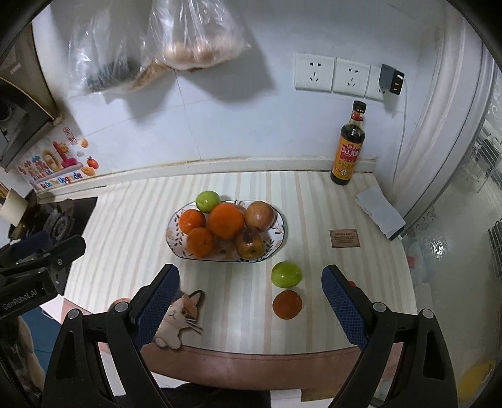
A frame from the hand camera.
Tell me the distance between the floral plate located at [223, 252] and the brown card located at [342, 238]. (Unit: centimetres) Leave out the unit.
28
Is the orange fruit located at [225, 221] small enough across to fit a 3 cm opening?
no
Tell me: the floral plate or the green apple located at [286, 274], which is nearer the camera?
green apple
